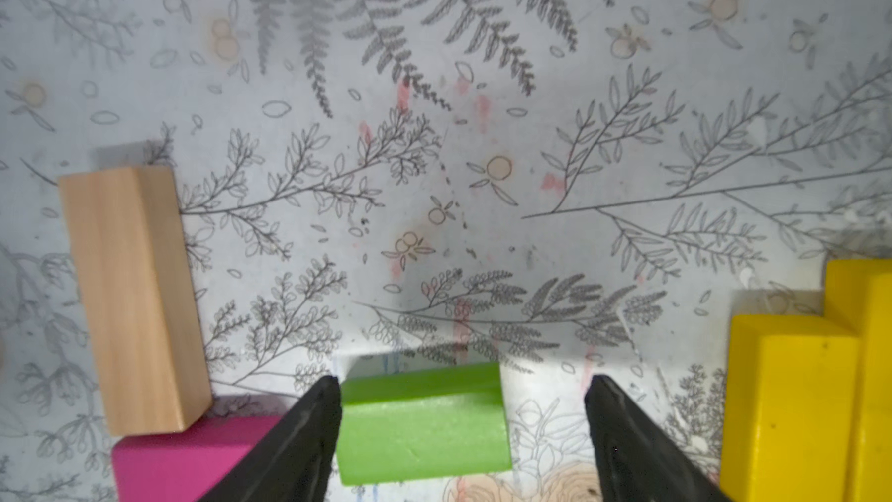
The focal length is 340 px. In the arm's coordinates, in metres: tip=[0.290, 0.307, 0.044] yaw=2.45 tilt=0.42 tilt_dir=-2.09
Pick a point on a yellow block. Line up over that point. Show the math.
Yellow block: at (792, 361)
Going straight down, the gripper lands at: (472, 342)
Offset right in the image ≈ 0.102 m
Offset up in the image ≈ 0.004 m
Image right, in the arm's axes = (cos(yaw), sin(yaw)) = (cos(2.45), sin(2.45)) = (-0.770, 0.638)
Image up, in the arm's axes = (-sin(yaw), cos(yaw)) = (-0.638, -0.770)
Move = offset right × image right + offset up × image up = 0.102 × (-0.770, 0.638) + 0.004 × (-0.638, -0.770) = (-0.081, 0.062) m
Target = tip + move = (0.290, 0.307) + (-0.081, 0.062) = (0.209, 0.369) m
Distance to move = √((-0.081)² + 0.062²) = 0.102 m
Lined up before the move (within 0.02 m)? 0.102 ≥ 0.02, so no
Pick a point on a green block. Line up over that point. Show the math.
Green block: at (424, 426)
Going straight down, the gripper lands at: (472, 342)
Offset right in the image ≈ -0.016 m
Offset up in the image ≈ -0.022 m
Image right, in the arm's axes = (cos(yaw), sin(yaw)) = (cos(2.45), sin(2.45)) = (-0.770, 0.638)
Image up, in the arm's axes = (-sin(yaw), cos(yaw)) = (-0.638, -0.770)
Move = offset right × image right + offset up × image up = -0.016 × (-0.770, 0.638) + (-0.022) × (-0.638, -0.770) = (0.026, 0.007) m
Target = tip + move = (0.290, 0.307) + (0.026, 0.007) = (0.316, 0.314) m
Distance to move = √(0.026² + 0.007²) = 0.027 m
Lined up before the move (within 0.02 m)? 0.027 ≥ 0.02, so no
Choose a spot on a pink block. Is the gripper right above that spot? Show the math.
Pink block: at (168, 467)
Going straight down, the gripper lands at: (472, 342)
Offset right in the image ≈ -0.108 m
Offset up in the image ≈ -0.040 m
Image right, in the arm's axes = (cos(yaw), sin(yaw)) = (cos(2.45), sin(2.45)) = (-0.770, 0.638)
Image up, in the arm's axes = (-sin(yaw), cos(yaw)) = (-0.638, -0.770)
Move = offset right × image right + offset up × image up = -0.108 × (-0.770, 0.638) + (-0.040) × (-0.638, -0.770) = (0.109, -0.038) m
Target = tip + move = (0.290, 0.307) + (0.109, -0.038) = (0.399, 0.269) m
Distance to move = √(0.109² + (-0.038)²) = 0.115 m
Lined up (within 0.02 m)? 0.115 ≥ 0.02, so no
